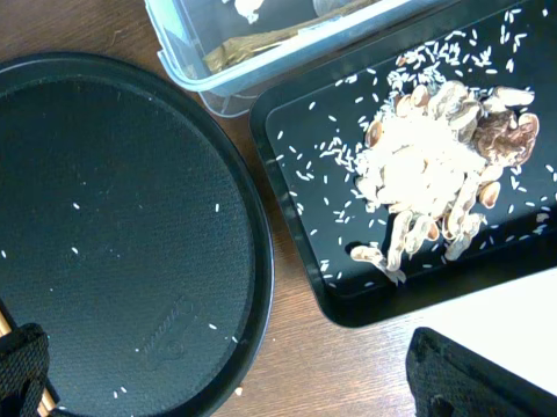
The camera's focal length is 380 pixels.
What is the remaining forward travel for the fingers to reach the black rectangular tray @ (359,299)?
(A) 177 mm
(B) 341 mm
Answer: A
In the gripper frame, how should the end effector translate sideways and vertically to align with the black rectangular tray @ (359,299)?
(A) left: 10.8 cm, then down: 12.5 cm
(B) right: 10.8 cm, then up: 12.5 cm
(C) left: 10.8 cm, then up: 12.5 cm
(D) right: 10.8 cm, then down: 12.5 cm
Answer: D
